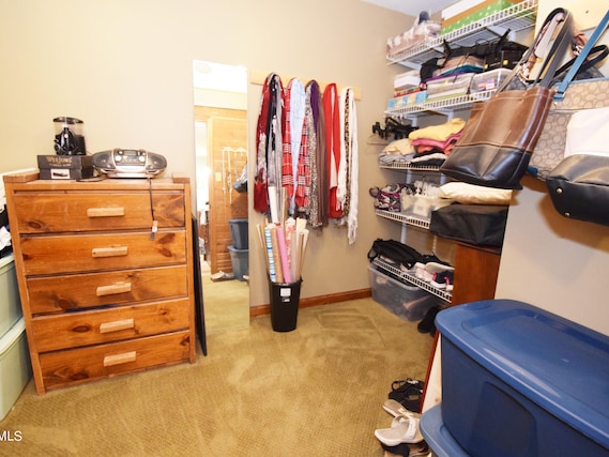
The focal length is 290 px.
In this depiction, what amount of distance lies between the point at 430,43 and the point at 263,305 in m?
2.30

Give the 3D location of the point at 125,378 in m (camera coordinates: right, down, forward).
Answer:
(-1.00, 0.84, 1.62)

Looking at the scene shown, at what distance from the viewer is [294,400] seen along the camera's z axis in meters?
1.53

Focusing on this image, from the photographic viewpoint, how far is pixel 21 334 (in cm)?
146

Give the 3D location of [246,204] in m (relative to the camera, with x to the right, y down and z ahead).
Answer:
(-0.44, -0.18, 2.21)

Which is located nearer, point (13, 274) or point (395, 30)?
point (13, 274)

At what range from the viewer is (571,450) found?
1.76 ft

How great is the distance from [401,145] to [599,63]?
4.93 feet

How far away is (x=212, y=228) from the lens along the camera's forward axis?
2.12 m

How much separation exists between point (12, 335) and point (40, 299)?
0.73 ft

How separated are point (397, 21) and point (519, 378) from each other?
2.75 meters

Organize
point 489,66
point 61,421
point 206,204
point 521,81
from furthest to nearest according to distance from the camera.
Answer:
point 206,204 → point 489,66 → point 61,421 → point 521,81

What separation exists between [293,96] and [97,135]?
4.19 feet

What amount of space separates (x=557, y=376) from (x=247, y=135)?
2.02 m

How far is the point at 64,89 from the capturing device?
1677 mm

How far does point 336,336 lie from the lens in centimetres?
213

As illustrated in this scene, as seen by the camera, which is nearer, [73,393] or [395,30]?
[73,393]

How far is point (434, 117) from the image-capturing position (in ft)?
8.07

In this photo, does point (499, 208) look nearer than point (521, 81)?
No

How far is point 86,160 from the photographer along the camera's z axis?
1.54m

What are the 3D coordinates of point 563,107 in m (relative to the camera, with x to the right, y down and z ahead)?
(0.68, -0.32, 0.79)

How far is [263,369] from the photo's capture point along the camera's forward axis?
1.75 metres

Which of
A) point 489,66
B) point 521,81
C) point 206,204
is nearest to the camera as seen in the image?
point 521,81
